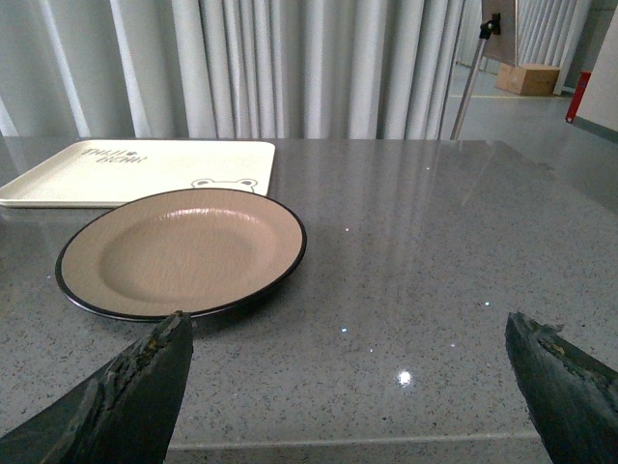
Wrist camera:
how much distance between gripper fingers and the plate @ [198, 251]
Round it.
13 inches

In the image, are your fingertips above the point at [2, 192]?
no

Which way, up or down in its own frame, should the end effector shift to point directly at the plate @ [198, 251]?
down

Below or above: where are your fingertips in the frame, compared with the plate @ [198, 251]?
below

